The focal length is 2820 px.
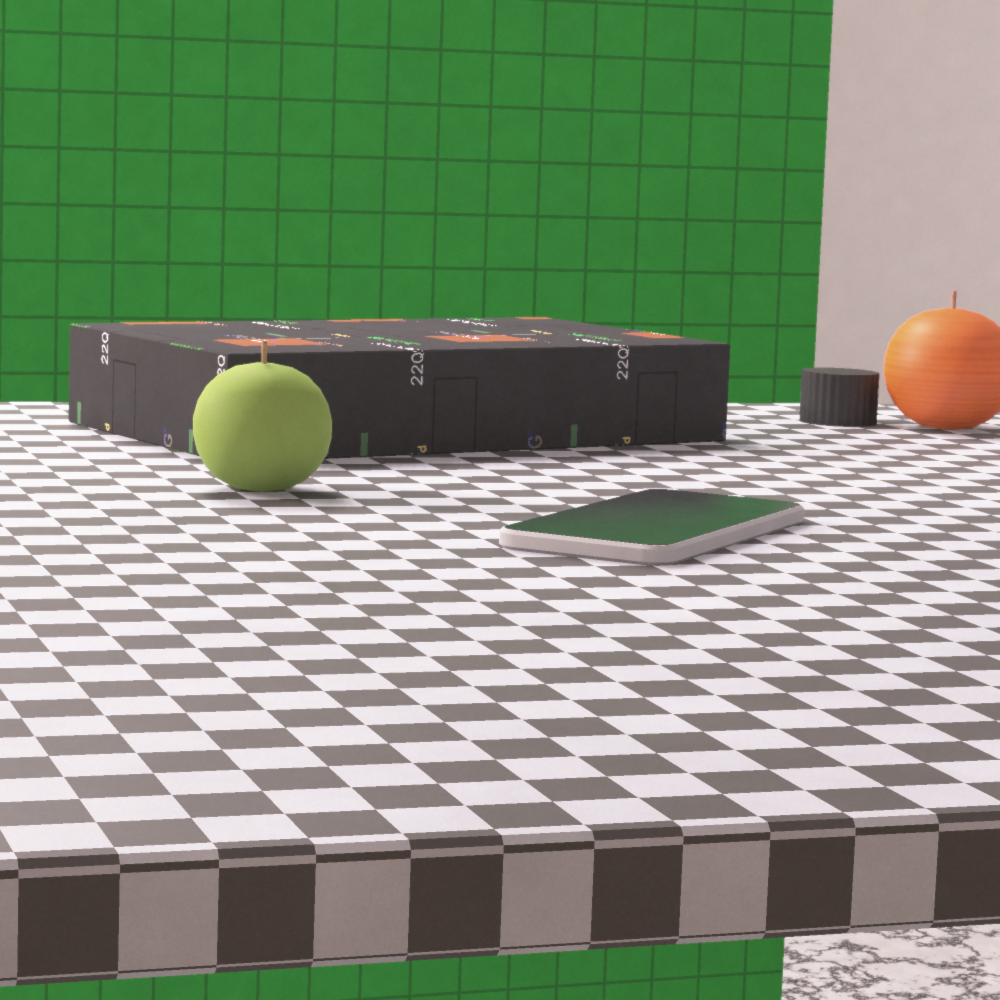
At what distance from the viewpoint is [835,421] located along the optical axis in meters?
1.612

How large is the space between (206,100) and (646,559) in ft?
3.121

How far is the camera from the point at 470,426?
142.6 cm

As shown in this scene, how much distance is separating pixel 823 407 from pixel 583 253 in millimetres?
479

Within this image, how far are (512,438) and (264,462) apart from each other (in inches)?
9.29

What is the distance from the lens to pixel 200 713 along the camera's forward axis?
803 mm

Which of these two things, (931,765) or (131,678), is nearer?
(931,765)

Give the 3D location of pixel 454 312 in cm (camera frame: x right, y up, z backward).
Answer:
(-3.3, 13.5, -203.5)

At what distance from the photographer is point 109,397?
4.765 feet

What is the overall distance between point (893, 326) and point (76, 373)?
451.8 cm

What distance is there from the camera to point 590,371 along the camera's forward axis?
4.801ft

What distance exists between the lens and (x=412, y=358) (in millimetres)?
1402

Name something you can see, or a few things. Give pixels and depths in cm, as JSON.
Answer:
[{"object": "box", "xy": [415, 381], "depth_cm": 140.4}]

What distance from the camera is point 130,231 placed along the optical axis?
1953mm

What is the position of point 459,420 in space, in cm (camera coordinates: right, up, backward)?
(-2.0, 4.0, -142.2)

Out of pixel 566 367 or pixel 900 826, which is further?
pixel 566 367

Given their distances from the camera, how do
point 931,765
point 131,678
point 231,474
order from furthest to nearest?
point 231,474 → point 131,678 → point 931,765

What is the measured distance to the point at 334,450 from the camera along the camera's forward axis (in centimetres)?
138.4
